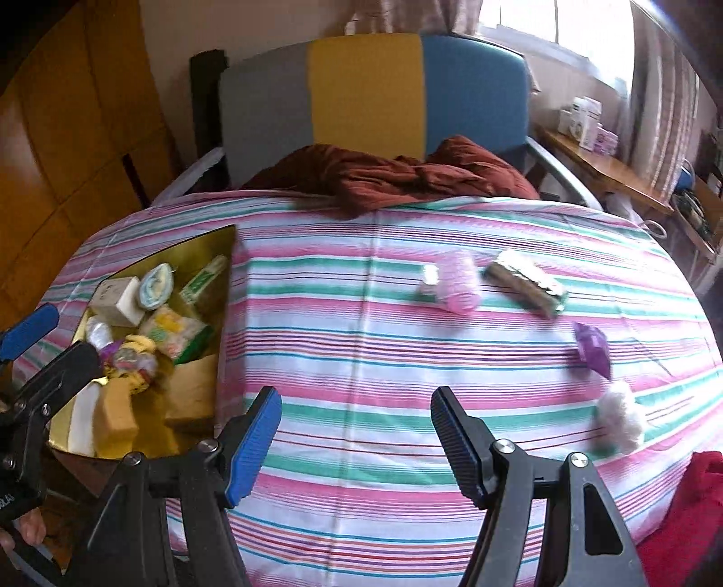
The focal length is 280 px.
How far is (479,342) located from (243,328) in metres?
0.238

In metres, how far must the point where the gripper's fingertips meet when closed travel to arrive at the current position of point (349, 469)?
0.096

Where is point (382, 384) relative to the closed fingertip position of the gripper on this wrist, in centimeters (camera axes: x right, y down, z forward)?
(2.2, 2.1, 10.0)

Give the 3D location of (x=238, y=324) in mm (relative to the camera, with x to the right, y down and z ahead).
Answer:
(-111, 9, 251)

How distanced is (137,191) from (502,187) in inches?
56.09

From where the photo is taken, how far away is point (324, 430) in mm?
206

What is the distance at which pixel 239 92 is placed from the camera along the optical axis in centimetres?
70.4

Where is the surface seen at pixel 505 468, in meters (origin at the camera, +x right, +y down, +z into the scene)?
(0.043, 0.044, 0.063)

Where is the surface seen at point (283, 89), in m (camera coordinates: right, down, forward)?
(-0.246, -0.777, 0.692)

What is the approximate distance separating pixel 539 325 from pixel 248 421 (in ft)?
0.962

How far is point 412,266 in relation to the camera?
31.7 cm

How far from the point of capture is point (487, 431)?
0.079 meters

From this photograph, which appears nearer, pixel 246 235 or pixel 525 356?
pixel 525 356

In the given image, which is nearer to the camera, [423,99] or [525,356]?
[525,356]

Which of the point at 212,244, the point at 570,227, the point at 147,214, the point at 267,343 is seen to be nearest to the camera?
the point at 267,343

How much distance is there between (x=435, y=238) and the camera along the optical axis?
348mm

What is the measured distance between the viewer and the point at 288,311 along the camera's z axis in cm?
28.4

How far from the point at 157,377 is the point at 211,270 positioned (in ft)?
0.456

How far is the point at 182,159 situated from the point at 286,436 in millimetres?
1593

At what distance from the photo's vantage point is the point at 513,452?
67mm

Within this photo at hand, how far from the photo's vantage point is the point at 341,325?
269 mm

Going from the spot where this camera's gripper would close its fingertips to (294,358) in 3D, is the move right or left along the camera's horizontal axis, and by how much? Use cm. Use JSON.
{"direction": "left", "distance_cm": 5.6}

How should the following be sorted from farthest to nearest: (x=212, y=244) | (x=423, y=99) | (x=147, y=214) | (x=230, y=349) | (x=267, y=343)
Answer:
(x=423, y=99), (x=147, y=214), (x=212, y=244), (x=267, y=343), (x=230, y=349)

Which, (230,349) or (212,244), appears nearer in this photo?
(230,349)

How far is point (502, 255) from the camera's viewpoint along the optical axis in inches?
11.78

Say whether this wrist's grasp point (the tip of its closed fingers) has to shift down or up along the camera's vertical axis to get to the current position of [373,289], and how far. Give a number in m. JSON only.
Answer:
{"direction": "up", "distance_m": 0.065}

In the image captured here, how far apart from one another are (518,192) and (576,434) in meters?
0.531
